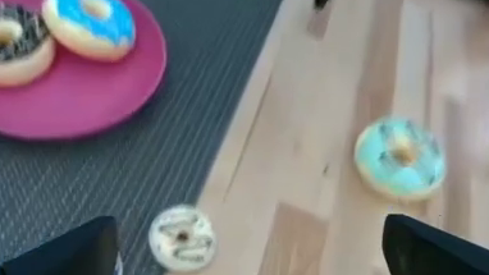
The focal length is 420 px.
How far left or right should I steer the arm to line up with the tiny donut near (400,155) (cm)? Return JSON. Use signs: + is right.
=> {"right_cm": 15.2}
Question for the scene: gripper goes 11 centimetres ahead in its facing direction — is the tiny donut near (400,155) still beyond it? Return JSON.
=> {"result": true}
